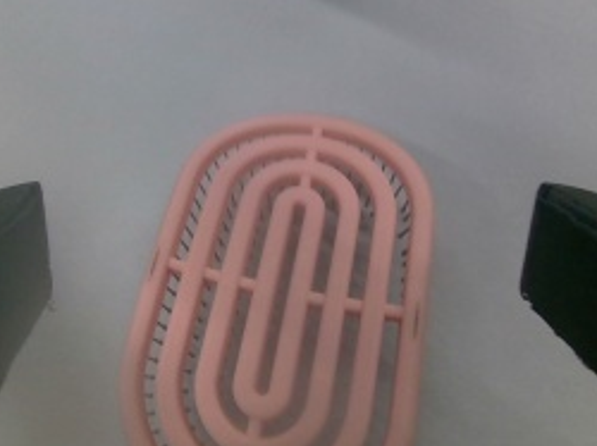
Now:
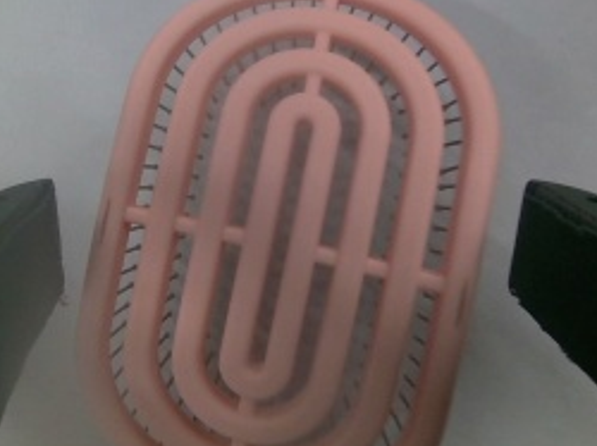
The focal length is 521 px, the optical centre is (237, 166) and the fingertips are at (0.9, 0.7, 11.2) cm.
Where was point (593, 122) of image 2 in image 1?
[520, 232]
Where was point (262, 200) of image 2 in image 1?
[268, 258]
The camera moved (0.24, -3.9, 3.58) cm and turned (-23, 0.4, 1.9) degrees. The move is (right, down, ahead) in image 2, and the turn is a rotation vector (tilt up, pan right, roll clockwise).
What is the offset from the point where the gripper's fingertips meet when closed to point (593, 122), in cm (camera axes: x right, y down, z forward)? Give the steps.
Same point in image 1: (520, 232)
Lens distortion: small
With the camera's turn undone = (520, 232) rotated by (23, -0.4, -1.9) degrees = (523, 9)
Shift in y = 9 - 122 = -113 px
Pixels from centre = 9 - 166 = -157 px
Depth = (focal length * move down - pixels from centre * move ahead) / shift = (521 * (-3.9) - (-157) * 3.58) / (-113) = (-2031.9 - (-562.06)) / (-113) = -1469.84 / (-113) = 13.0 cm
Right of the camera = (x - centre x) * depth / focal length = (593 - 237) * 13.0 / 521 = 8.9 cm
Down from the camera = (y - centre y) * depth / focal length = (122 - 166) * 13.0 / 521 = -1.1 cm
Offset = (right, down, depth) - fingertips = (8.9, -1.1, 13.0) - (0.9, 0.7, 11.2) = (8.0, -1.8, 1.8) cm
If I closed now, would that point be between the fingertips? no
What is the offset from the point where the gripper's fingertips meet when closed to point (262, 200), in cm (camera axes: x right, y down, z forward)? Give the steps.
Same point in image 1: (268, 258)
Lens distortion: small
With the camera's turn undone = (268, 258) rotated by (23, -0.4, -1.9) degrees = (264, 45)
Shift in y = 45 - 200 = -155 px
Pixels from centre = 45 - 166 = -121 px
Depth = (focal length * move down - pixels from centre * move ahead) / shift = (521 * (-3.9) - (-121) * 3.58) / (-155) = (-2031.9 - (-433.18)) / (-155) = -1598.72 / (-155) = 10.3 cm
Right of the camera = (x - centre x) * depth / focal length = (262 - 237) * 10.3 / 521 = 0.5 cm
Down from the camera = (y - centre y) * depth / focal length = (200 - 166) * 10.3 / 521 = 0.7 cm
Offset = (right, down, depth) - fingertips = (0.5, 0.7, 10.3) - (0.9, 0.7, 11.2) = (-0.4, 0.0, -0.9) cm
If I closed now, would that point be between the fingertips? yes
